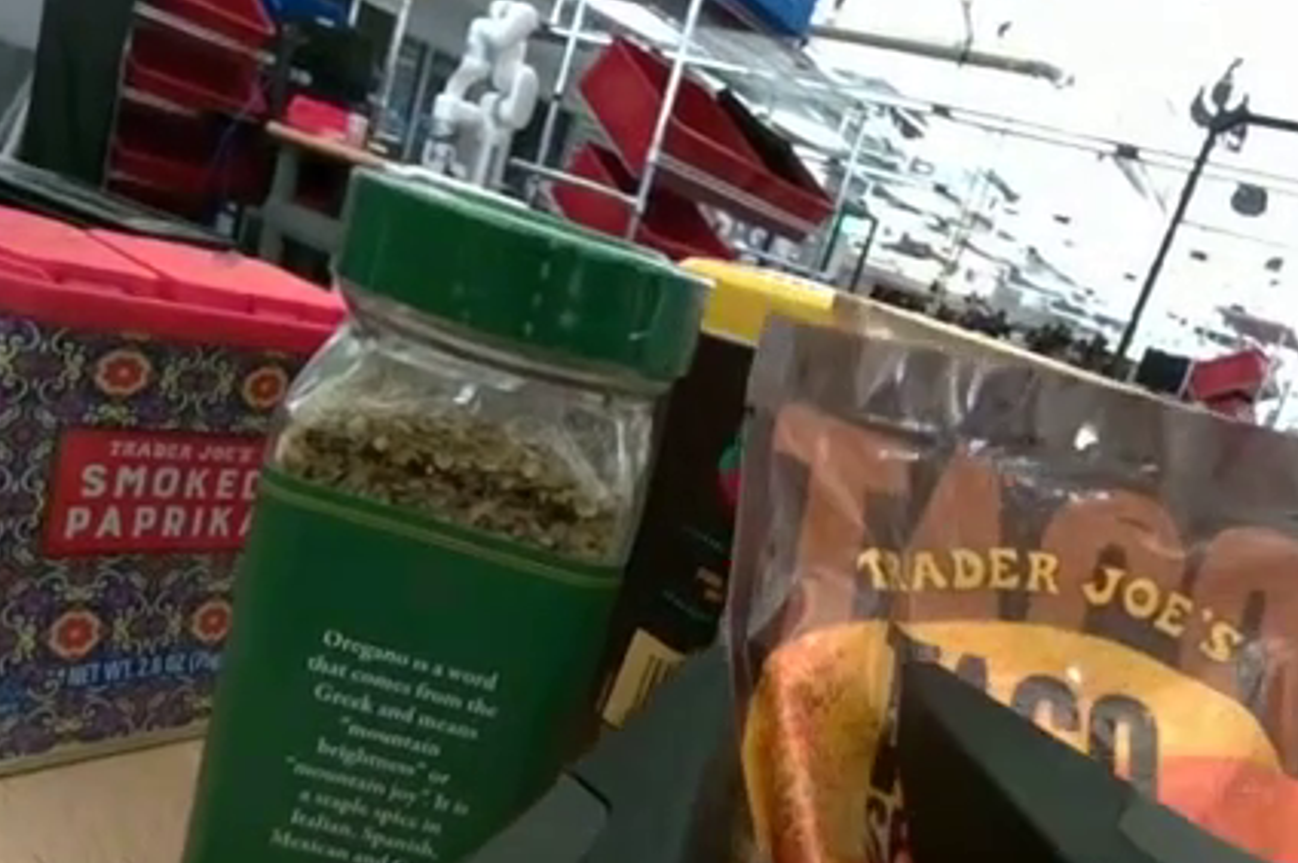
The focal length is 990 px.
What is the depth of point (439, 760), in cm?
11.7
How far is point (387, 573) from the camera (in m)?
0.11
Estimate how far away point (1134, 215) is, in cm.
435.9
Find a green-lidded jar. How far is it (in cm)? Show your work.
Position in the image: (445, 570)
Edges: (251, 521), (607, 621)
Size in the image = sqrt((607 - 251)^2 + (621 - 521)^2) = 370 px
Real size ≈ 4.2 cm
Distance = focal length * real size / size in the image = 990 * 4.2 / 370 = 11.2 cm
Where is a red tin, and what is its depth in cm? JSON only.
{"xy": [26, 475], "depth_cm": 14.4}
